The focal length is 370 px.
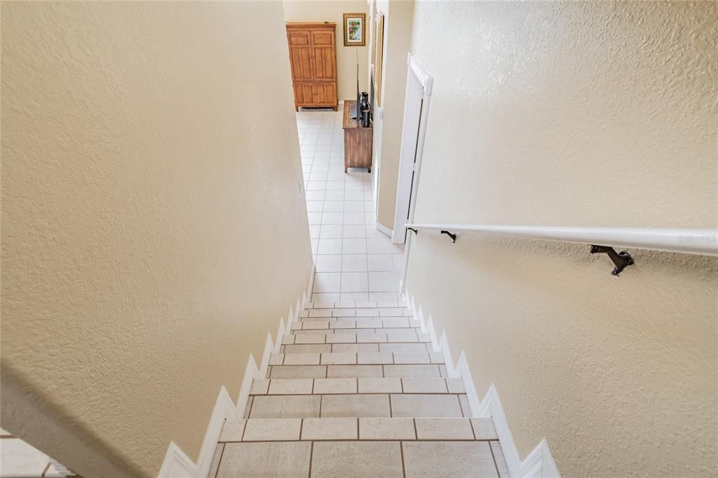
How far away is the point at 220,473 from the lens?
133cm

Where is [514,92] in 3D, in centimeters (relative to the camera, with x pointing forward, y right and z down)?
(126, 53, -50)

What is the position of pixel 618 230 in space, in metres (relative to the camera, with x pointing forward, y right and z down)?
(0.67, 0.47, -0.02)

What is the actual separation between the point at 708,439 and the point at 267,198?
81.7 inches

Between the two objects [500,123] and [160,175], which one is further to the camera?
[500,123]

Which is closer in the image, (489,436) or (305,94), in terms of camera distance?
(489,436)

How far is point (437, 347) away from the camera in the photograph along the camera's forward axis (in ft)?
8.04

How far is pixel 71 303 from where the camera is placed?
69 centimetres

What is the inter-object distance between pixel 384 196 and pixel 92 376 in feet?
13.8

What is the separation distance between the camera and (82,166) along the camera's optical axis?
28.0 inches

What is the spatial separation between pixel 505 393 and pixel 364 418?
0.56 m

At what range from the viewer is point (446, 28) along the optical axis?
7.13 feet

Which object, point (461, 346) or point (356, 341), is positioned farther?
point (356, 341)

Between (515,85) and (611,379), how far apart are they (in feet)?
3.08

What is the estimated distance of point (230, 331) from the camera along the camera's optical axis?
161 centimetres

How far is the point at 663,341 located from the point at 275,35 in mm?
2595

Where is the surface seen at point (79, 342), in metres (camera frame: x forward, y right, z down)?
(0.72, -0.55, 0.20)

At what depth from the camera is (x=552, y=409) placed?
107cm

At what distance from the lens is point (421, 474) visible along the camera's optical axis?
1.31 metres

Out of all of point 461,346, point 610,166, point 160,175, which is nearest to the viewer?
point 610,166

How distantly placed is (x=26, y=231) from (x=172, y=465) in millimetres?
843

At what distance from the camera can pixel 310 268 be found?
4.23 metres

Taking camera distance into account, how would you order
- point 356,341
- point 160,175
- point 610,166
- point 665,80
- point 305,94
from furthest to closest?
point 305,94 → point 356,341 → point 160,175 → point 610,166 → point 665,80
